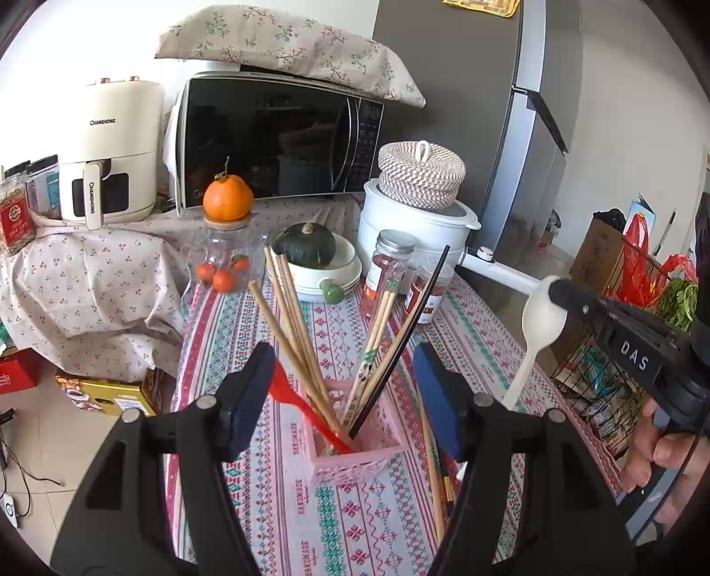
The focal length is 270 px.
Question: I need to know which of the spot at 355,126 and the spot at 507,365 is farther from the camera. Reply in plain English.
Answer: It's the spot at 355,126.

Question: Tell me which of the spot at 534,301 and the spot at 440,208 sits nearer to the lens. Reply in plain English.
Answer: That would be the spot at 534,301.

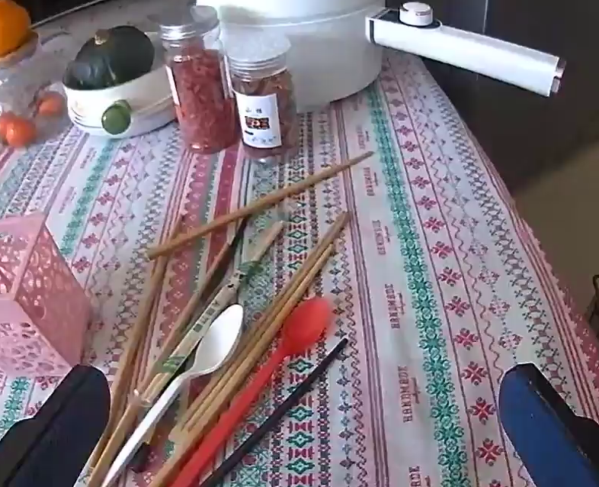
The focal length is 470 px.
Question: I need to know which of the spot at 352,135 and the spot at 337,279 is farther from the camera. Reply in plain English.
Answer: It's the spot at 352,135.

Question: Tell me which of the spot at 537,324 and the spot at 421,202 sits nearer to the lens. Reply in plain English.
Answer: That would be the spot at 537,324.

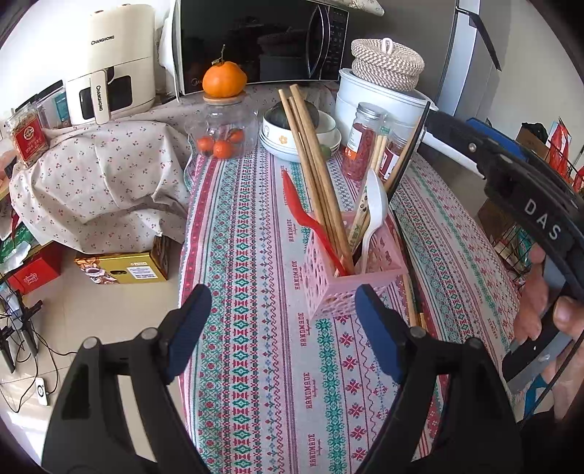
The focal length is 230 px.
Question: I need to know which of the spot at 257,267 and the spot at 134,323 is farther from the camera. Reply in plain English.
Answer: It's the spot at 134,323.

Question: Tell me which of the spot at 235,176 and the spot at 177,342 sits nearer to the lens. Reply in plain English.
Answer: That would be the spot at 177,342.

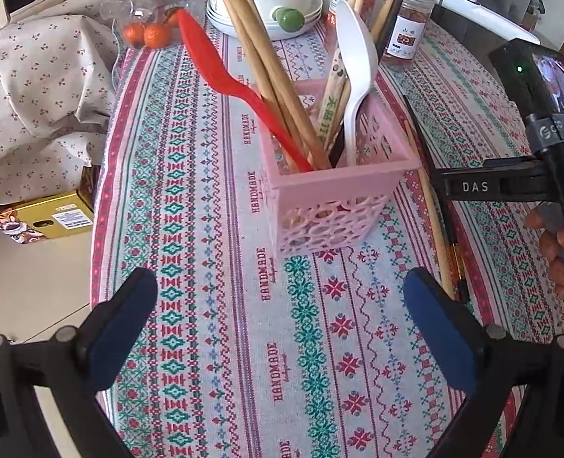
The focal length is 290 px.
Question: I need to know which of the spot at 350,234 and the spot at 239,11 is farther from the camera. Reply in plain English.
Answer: It's the spot at 350,234.

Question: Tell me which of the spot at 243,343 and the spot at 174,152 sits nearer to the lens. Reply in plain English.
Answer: That would be the spot at 243,343.

